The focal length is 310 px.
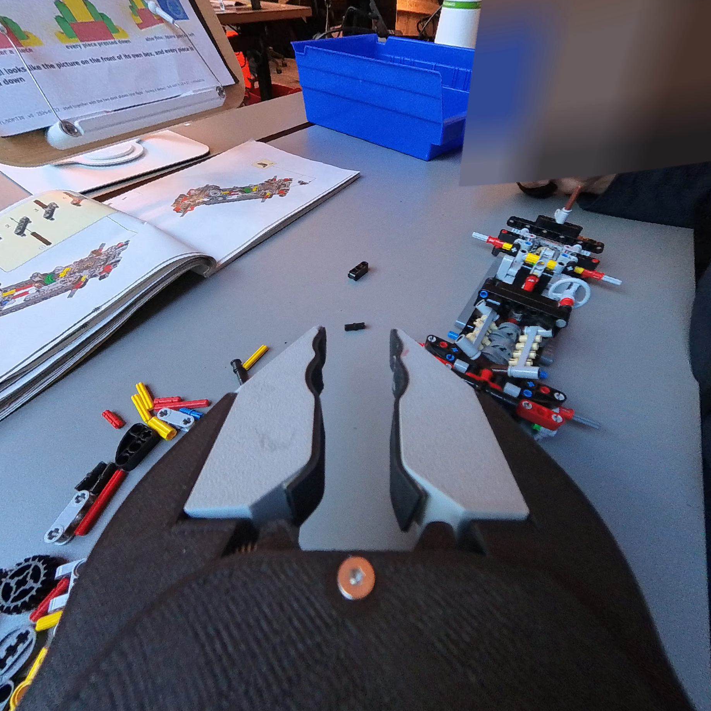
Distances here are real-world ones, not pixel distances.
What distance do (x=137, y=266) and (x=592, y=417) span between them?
352 mm

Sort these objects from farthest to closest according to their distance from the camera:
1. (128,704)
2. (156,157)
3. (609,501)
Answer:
(156,157), (609,501), (128,704)

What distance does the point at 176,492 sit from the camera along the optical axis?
0.218 ft

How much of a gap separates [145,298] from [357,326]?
0.163 meters

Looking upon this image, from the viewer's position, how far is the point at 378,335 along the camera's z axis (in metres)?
0.244

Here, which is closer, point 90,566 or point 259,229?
point 90,566

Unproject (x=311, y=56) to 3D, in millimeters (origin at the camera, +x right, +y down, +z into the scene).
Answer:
(-67, -463, 492)

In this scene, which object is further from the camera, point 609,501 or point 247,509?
point 609,501

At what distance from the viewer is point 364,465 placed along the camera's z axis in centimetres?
17.8

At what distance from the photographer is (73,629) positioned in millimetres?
47

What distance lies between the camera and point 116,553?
5.7 centimetres

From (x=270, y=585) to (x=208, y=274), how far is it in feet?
0.932

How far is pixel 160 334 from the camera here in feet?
0.783

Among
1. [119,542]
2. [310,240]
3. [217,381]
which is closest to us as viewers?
[119,542]

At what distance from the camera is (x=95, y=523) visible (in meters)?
0.156

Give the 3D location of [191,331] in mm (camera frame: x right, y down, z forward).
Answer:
(-125, -18, 241)

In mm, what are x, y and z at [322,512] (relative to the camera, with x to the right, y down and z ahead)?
(-17, 82, 162)

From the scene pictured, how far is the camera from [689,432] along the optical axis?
0.640ft

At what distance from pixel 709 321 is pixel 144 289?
1.401 ft

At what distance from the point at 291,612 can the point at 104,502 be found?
168 millimetres

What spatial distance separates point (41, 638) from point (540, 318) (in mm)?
286

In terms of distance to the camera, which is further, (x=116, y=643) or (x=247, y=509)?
(x=247, y=509)

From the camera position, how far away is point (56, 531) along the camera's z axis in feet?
0.489
